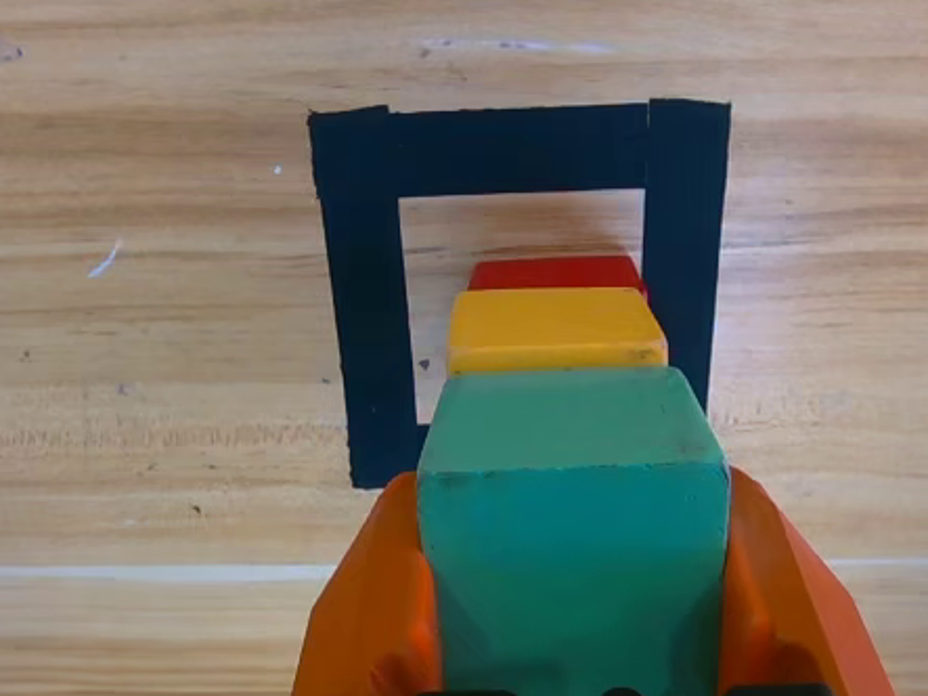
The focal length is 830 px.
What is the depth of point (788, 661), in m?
0.099
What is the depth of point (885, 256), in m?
0.212
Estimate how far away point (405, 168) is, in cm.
20.6
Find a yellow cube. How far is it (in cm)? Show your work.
Pixel: (505, 330)
Opposite edges: (449, 333), (657, 324)
Size in the image = sqrt((657 - 449)^2 + (333 - 324)^2) = 208 px
Actual size ≈ 3.7 cm
Depth = focal length * actual size / size in the image = 830 * 3.7 / 208 = 14.8 cm
